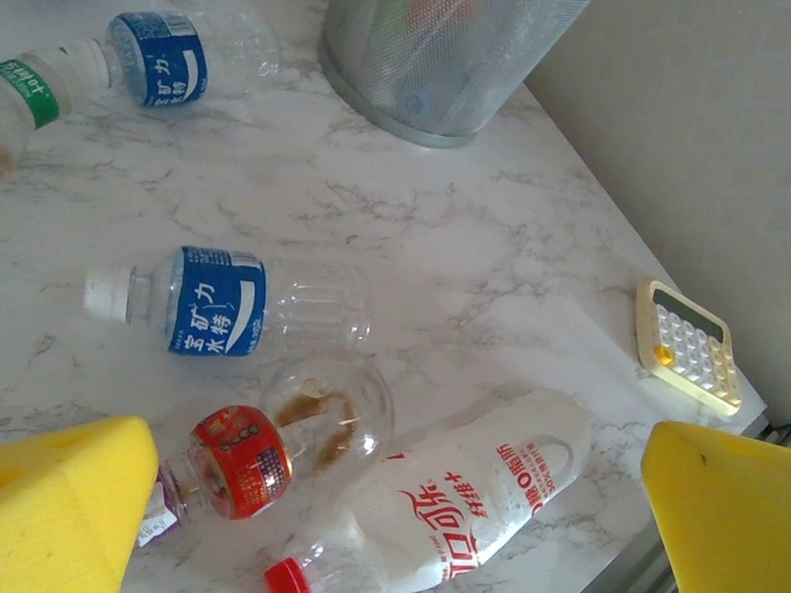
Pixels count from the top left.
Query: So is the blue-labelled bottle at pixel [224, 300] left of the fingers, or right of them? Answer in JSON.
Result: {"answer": "left"}
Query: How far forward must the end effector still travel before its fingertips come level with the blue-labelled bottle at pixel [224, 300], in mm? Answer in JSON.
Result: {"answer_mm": 157}
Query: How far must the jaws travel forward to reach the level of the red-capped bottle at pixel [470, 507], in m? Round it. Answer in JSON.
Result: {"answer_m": 0.11}
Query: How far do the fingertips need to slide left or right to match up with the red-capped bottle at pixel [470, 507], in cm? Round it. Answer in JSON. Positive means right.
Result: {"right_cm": 4}
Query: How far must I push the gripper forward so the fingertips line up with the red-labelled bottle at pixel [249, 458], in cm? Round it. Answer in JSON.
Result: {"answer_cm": 9}
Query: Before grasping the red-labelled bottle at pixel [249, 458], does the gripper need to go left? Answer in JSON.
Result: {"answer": true}
